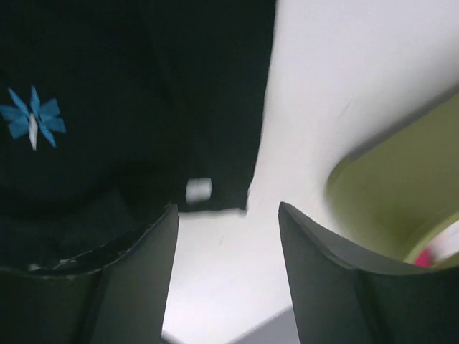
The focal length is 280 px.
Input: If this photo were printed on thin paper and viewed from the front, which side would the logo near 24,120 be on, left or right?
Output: Left
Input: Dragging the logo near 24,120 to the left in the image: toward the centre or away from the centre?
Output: Away from the centre
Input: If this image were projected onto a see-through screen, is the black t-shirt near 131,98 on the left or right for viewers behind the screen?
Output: Right
